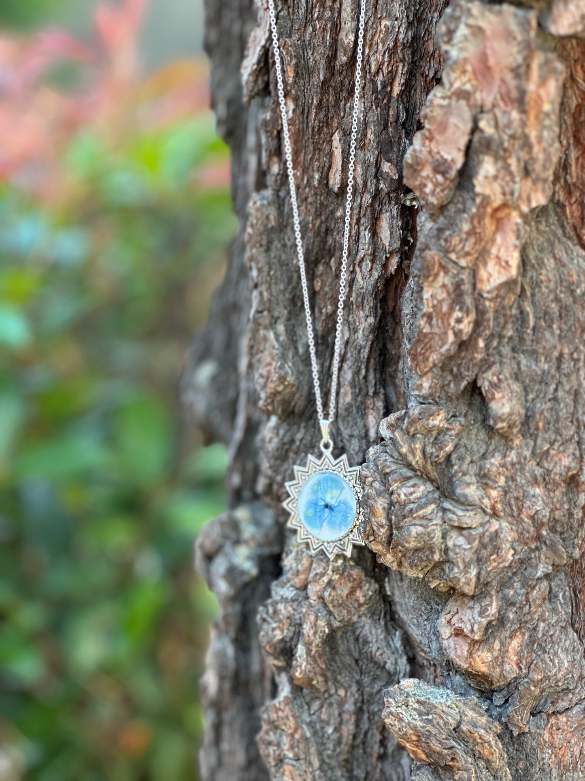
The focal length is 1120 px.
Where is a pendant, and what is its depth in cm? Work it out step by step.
Position in the image: (325, 503)
Endpoints: (322, 441), (331, 557)
Span in pixels = √((331 - 322)² + (557 - 441)²) = 116 px
Real span ≈ 3.9 cm
Distance from the camera = focal length × real span / span in pixels = 1120 × 3.9 / 116 = 37.7 cm
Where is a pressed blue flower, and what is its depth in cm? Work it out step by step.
Position in the image: (328, 506)
Endpoints: (324, 471), (330, 541)
Span in pixels = √((330 - 324)² + (541 - 471)²) = 70 px
Real span ≈ 2.4 cm
Distance from the camera = focal length × real span / span in pixels = 1120 × 2.4 / 70 = 38.4 cm
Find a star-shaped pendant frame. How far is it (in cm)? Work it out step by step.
Position in the image: (294, 503)
Endpoints: (323, 450), (330, 558)
Span in pixels = √((330 - 323)² + (558 - 450)²) = 108 px
Real span ≈ 3.7 cm
Distance from the camera = focal length × real span / span in pixels = 1120 × 3.7 / 108 = 38.4 cm
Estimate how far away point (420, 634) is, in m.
0.365
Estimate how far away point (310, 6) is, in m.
0.370
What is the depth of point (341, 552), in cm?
37.5
